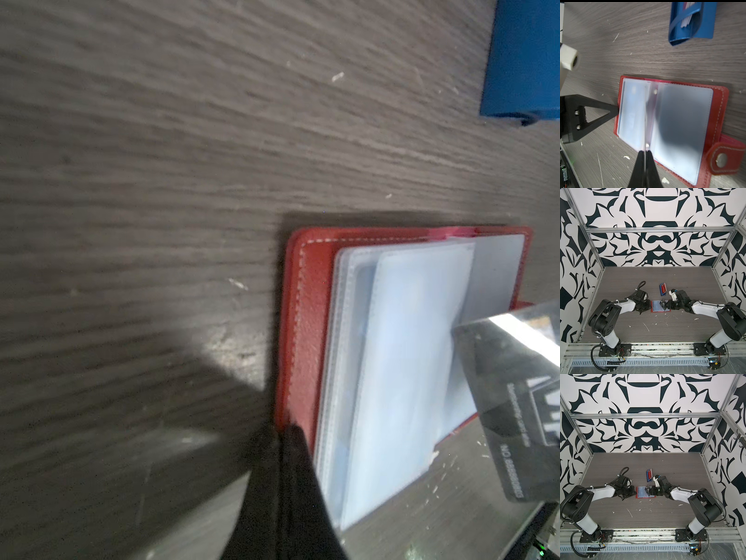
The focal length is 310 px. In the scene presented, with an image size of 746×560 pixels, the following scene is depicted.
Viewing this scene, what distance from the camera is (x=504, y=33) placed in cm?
11.2

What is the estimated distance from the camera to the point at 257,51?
0.07m

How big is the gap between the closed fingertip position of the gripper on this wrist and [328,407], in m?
0.02

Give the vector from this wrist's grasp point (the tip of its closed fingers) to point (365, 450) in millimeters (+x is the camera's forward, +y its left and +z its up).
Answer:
(16, -32, -8)

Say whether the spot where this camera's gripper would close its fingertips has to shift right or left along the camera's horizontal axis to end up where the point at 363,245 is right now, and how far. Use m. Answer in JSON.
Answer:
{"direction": "right", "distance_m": 0.027}

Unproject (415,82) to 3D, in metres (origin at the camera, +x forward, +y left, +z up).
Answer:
(0.095, -0.041, 0.057)

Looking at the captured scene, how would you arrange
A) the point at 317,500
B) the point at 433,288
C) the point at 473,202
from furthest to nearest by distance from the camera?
the point at 473,202, the point at 433,288, the point at 317,500

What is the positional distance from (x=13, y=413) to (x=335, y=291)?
0.07 metres

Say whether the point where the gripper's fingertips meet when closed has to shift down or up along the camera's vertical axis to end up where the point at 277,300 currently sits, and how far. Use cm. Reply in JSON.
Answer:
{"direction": "up", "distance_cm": 4.3}

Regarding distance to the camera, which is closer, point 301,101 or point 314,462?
point 301,101

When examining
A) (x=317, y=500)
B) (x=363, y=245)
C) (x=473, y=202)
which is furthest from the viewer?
(x=473, y=202)

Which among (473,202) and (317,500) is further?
(473,202)

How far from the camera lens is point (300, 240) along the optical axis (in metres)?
0.08

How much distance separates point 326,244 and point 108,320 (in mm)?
55

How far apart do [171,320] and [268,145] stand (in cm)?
4.4

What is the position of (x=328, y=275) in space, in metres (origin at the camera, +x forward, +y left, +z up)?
(0.088, -0.014, 0.001)

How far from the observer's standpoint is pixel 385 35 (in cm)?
8.4

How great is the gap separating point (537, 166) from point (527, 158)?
0.66 inches

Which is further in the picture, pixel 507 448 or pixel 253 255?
pixel 507 448

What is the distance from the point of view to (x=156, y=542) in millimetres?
83

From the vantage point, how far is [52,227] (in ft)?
0.17

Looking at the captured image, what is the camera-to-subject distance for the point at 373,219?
10.0cm

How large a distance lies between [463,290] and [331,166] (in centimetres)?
7.9

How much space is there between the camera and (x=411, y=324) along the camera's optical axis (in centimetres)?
10.9

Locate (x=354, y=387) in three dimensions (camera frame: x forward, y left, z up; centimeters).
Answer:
(10.1, -2.4, -3.2)

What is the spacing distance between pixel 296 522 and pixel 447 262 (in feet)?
0.31

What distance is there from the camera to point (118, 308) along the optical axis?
0.207 feet
